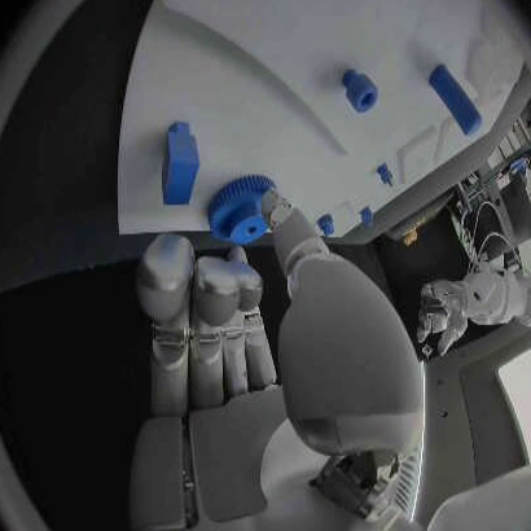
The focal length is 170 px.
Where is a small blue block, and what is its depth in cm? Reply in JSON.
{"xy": [179, 162], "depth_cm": 5.2}
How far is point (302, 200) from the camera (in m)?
0.17
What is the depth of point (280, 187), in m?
0.14
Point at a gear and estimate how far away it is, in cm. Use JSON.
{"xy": [241, 209], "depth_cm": 11.7}
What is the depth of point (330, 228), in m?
0.23
